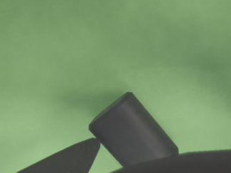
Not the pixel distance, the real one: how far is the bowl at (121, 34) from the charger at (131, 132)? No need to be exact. 2 in
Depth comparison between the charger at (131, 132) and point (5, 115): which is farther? Point (5, 115)
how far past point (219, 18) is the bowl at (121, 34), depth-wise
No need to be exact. 1 in
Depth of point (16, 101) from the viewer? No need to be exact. 6 in
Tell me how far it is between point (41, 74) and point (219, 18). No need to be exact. 4 in
